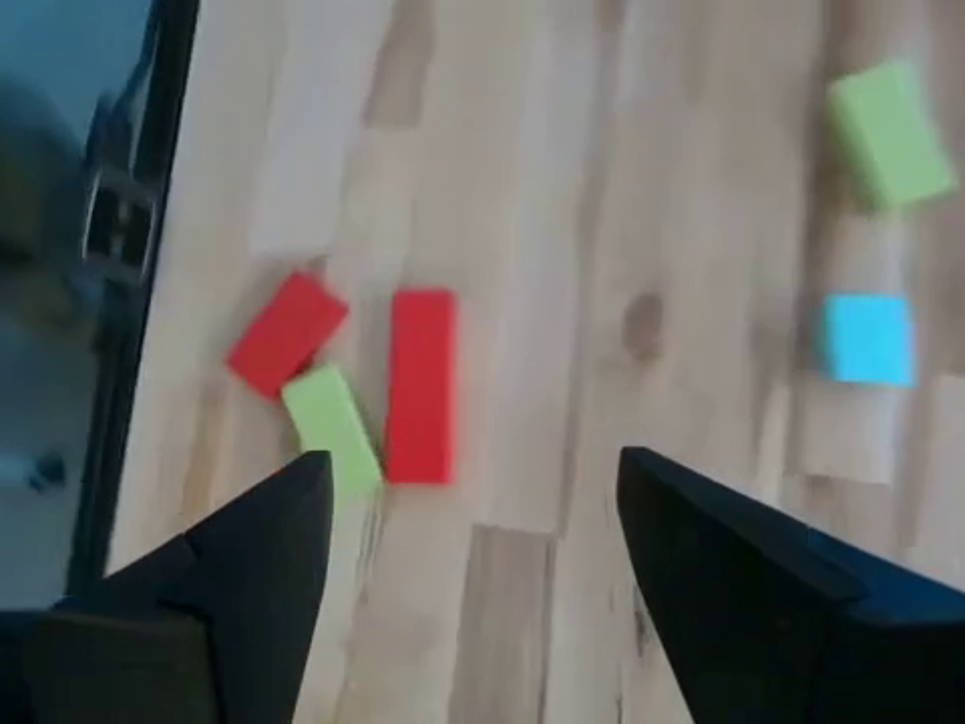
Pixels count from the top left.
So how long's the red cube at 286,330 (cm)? Roughly 6.3 cm.
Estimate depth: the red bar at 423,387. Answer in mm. Around 308 mm.
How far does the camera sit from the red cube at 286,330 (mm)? Approximately 322 mm.
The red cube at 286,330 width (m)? That'd be about 0.036 m.
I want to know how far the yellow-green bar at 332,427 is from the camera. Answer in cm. Estimated at 31.4 cm.
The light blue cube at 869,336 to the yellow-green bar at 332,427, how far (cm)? Around 23.8 cm, point to point.
